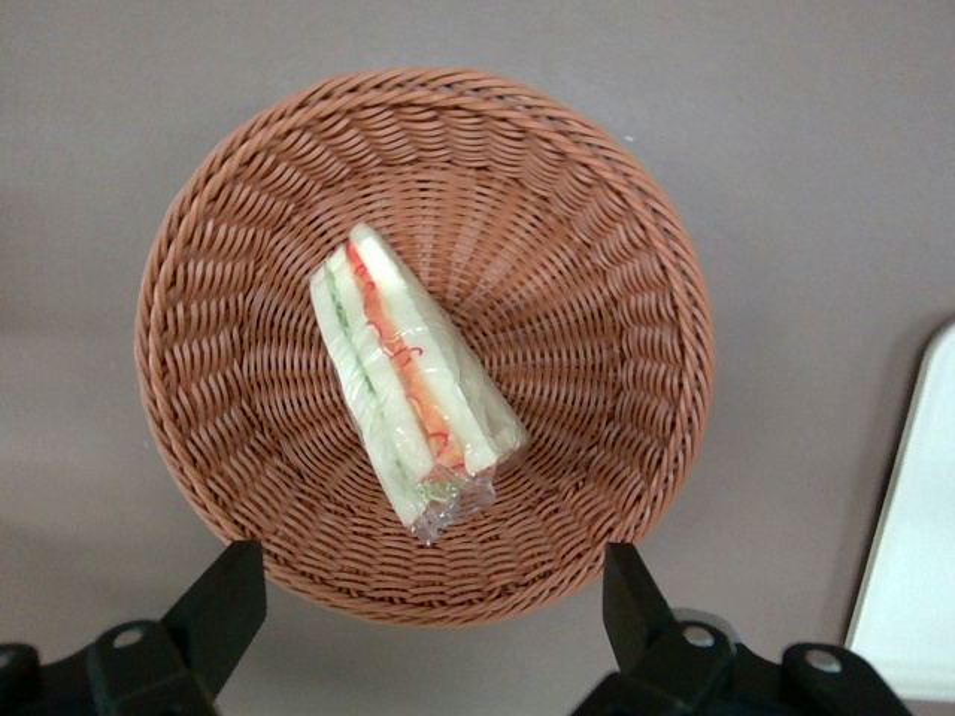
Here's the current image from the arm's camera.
Input: sideways and vertical correction to aim the gripper at the basket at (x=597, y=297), in centimeters?
Output: right 7.7 cm, then up 6.3 cm
Input: How far does the TCP still need to travel forward to reach the level of the basket, in centimeters?
Output: ~16.9 cm
